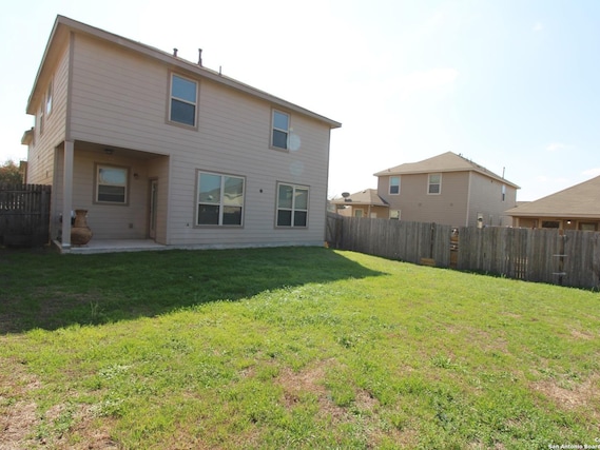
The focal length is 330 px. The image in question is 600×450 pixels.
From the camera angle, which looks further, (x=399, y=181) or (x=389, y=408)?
(x=399, y=181)

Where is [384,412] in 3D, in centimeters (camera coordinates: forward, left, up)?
(259, -66, -148)

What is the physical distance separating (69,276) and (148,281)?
4.74 feet

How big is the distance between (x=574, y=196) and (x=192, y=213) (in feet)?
60.8

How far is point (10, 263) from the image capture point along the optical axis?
6784 millimetres

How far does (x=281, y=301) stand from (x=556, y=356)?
3623 millimetres

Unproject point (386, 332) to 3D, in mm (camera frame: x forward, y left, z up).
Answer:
(4224, -1111, -1383)

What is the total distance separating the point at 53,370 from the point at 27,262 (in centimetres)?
550

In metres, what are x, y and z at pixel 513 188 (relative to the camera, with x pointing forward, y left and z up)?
(28.05, -18.20, 3.14)

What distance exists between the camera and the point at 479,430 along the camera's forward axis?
246cm

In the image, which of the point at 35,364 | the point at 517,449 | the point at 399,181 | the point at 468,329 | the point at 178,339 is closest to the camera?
the point at 517,449

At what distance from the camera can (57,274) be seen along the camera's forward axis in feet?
20.1

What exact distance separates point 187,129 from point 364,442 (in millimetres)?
9580

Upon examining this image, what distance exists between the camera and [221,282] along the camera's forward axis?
6.25 m

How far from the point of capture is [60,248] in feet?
26.6

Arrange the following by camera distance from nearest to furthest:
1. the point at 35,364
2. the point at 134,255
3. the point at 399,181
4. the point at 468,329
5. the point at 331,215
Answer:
1. the point at 35,364
2. the point at 468,329
3. the point at 134,255
4. the point at 331,215
5. the point at 399,181

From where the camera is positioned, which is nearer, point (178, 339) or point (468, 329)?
point (178, 339)

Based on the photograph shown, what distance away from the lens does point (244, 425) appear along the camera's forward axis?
230 cm

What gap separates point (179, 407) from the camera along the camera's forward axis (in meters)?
2.44

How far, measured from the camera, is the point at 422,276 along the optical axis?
28.6 feet

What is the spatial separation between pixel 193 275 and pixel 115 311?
226 cm

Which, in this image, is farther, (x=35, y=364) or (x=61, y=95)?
(x=61, y=95)
